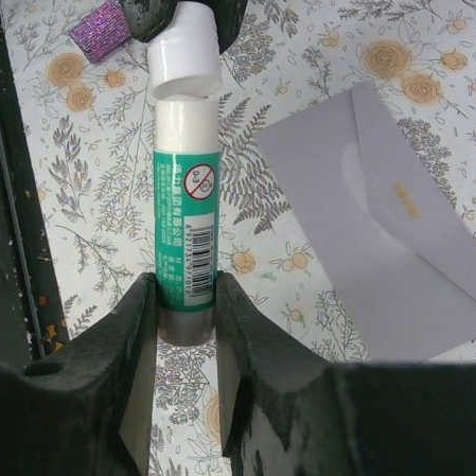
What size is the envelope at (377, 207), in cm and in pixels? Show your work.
True span ≈ 21.8 cm
Endpoints: (320, 103), (454, 346)
Span in the image = √((454 − 320)² + (346 − 103)²) = 277 px
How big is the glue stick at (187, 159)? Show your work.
True span ≈ 9.7 cm
Endpoints: (182, 2), (194, 344)
Span in the image = √((194 − 182)² + (344 − 2)²) = 342 px
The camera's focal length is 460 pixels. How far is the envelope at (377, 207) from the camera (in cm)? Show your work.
Distance from the camera = focal length × true span / span in the image = 460 × 21.8 / 277 = 36.2 cm
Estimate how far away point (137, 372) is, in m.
0.10
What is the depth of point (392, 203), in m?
0.36
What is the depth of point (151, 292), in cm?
12.7
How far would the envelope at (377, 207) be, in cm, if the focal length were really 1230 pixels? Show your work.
Distance from the camera = focal length × true span / span in the image = 1230 × 21.8 / 277 = 96.8 cm
